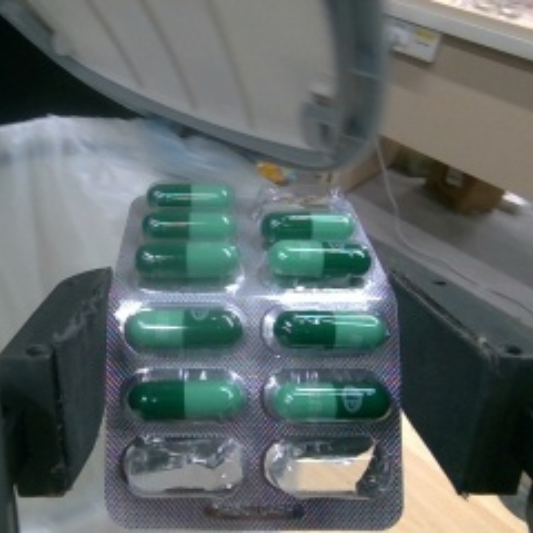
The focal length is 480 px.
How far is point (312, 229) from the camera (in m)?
0.10
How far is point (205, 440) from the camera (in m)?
0.08
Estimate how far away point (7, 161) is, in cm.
25.1
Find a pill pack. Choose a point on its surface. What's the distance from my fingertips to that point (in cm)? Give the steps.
Where the fingertips would meet: at (243, 294), depth ≈ 11.2 cm
Pill pack: at (254, 380), depth ≈ 8.6 cm
Forward = object depth - fingertip depth = 8.6 - 11.2 = -2.6 cm
Right of the fingertips ≈ 0.0 cm
Down from the fingertips ≈ 1.4 cm
Total distance = sqrt(forward^2 + right^2 + down^2) = sqrt((-2.6)^2 + 0.0^2 + 1.4^2) = 3.0 cm
